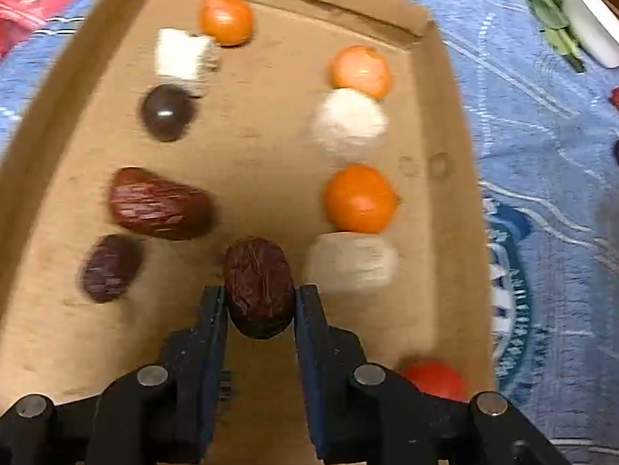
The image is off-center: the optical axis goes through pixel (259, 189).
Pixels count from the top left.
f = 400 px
With axes x right, y down, z forward, give the vector in inches that goes from the camera to the dark red date. (0.0, 1.1, 4.7)
